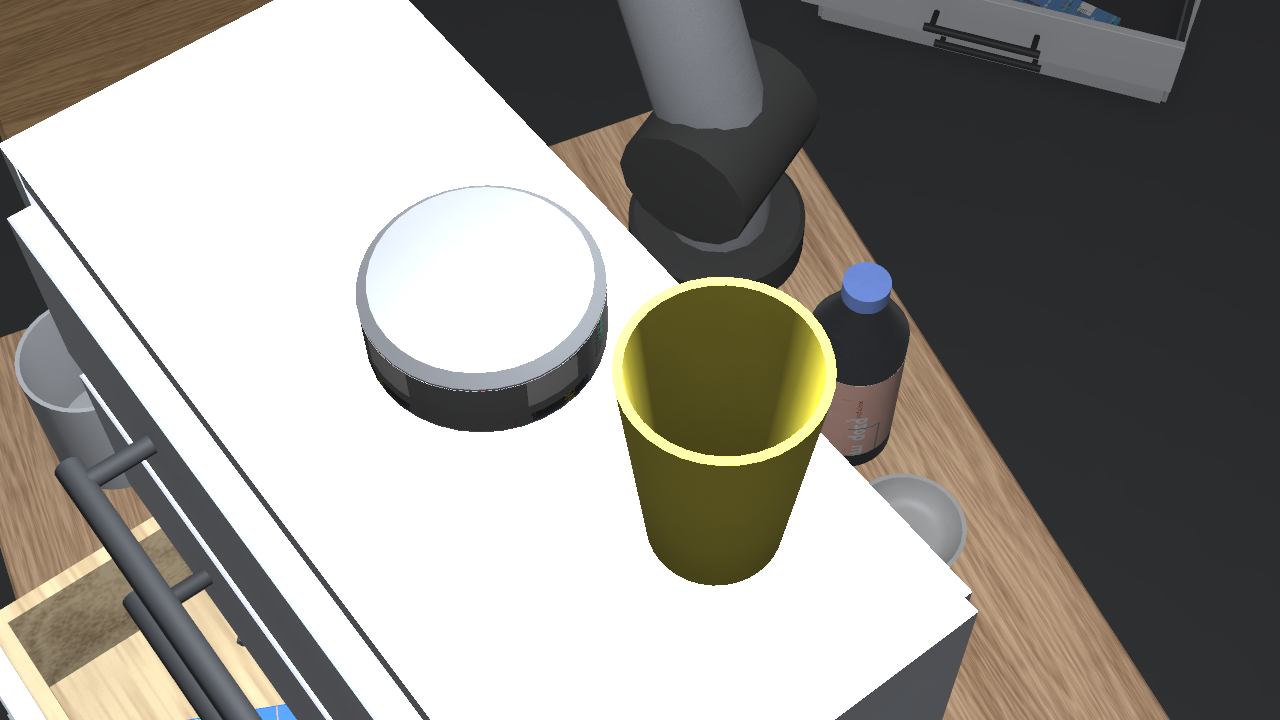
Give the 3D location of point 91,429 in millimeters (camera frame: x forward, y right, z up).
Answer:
(1218, -350, -44)

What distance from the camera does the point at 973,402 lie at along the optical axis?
2.413 m

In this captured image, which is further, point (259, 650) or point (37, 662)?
point (37, 662)

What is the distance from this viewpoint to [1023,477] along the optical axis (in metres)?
2.353

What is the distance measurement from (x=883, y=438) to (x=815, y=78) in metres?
1.502

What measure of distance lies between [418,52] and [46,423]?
0.589 meters

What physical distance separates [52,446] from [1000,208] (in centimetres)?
160.3

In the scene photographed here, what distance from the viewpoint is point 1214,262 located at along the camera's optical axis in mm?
2531

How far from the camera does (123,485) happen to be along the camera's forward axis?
128.0cm

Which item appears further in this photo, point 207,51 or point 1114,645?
point 1114,645

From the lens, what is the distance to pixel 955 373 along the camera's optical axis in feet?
7.995

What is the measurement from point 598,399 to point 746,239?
69.8cm

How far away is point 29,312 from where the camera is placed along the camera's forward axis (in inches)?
98.17

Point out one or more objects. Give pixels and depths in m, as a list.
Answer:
- can [483,308]: 0.635 m
- bottle [863,361]: 1.188 m

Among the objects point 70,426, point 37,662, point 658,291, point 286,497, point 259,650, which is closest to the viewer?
point 286,497

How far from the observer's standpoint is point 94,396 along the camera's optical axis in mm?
807

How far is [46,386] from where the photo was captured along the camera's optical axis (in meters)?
1.275

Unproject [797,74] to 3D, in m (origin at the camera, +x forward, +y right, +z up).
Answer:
(1.282, 0.106, 0.192)
